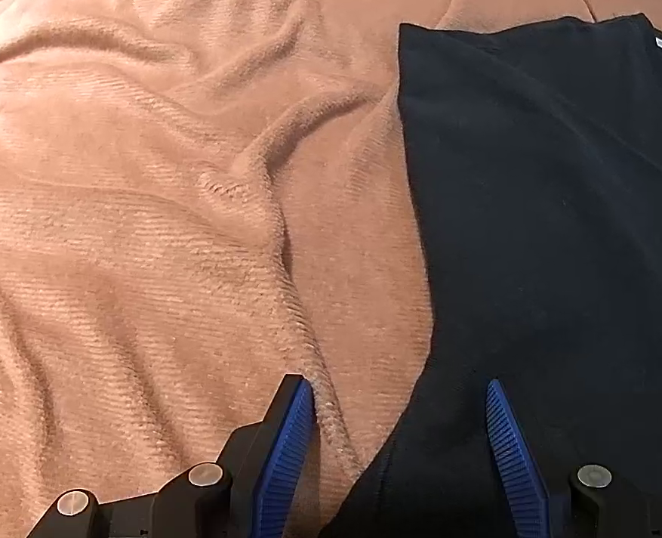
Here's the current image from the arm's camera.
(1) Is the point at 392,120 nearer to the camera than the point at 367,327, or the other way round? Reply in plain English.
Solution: Between the point at 392,120 and the point at 367,327, the nearer to the camera turns out to be the point at 367,327.
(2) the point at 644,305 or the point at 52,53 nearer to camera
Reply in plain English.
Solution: The nearer to the camera, of the point at 644,305 and the point at 52,53, is the point at 644,305.
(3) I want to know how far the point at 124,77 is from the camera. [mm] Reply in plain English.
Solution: Measured from the camera, the point at 124,77 is 182 mm away.
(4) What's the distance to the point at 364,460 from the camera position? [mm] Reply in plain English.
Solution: The point at 364,460 has a depth from the camera of 113 mm.
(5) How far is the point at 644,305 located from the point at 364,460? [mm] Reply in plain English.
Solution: The vector from the point at 644,305 to the point at 364,460 has a length of 111 mm.
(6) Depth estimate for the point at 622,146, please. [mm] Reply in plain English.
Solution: The depth of the point at 622,146 is 176 mm.
